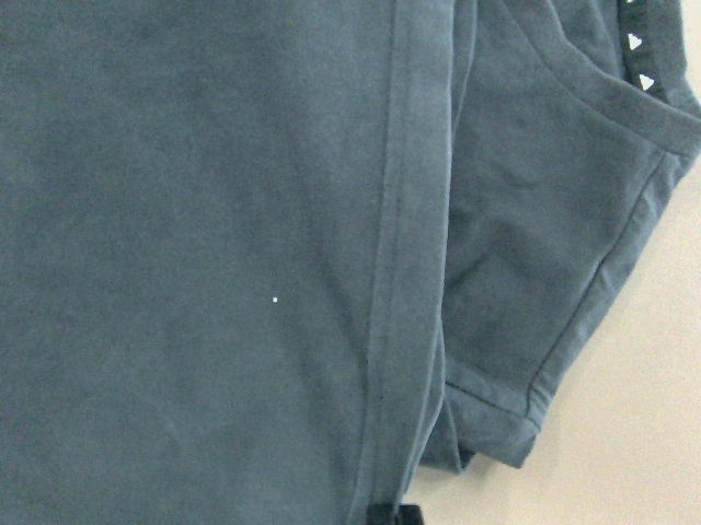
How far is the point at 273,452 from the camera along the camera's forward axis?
168 mm

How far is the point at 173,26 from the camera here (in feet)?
0.570

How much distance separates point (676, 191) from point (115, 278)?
0.224 meters

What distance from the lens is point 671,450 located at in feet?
0.693

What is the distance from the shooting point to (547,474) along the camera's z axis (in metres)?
0.201

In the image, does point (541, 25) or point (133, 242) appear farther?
point (541, 25)

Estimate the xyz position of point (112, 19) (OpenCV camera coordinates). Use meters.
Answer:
(-0.081, -0.082, 0.171)

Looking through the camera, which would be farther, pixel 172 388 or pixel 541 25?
pixel 541 25

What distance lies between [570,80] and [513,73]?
0.074 feet

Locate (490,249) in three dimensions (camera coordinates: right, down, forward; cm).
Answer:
(5.3, -0.4, 19.5)

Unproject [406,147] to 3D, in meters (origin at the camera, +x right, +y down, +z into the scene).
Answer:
(0.018, -0.038, 0.167)

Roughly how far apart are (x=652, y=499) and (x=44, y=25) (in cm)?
29.1

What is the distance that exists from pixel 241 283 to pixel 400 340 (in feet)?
0.184

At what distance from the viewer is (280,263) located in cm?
17.0

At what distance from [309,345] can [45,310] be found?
3.38 inches

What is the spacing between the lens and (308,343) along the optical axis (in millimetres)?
168

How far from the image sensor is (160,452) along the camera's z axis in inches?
6.49

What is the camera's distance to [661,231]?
0.213 m

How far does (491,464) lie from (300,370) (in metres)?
0.088

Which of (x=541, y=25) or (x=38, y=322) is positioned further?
(x=541, y=25)

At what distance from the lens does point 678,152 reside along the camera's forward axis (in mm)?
200
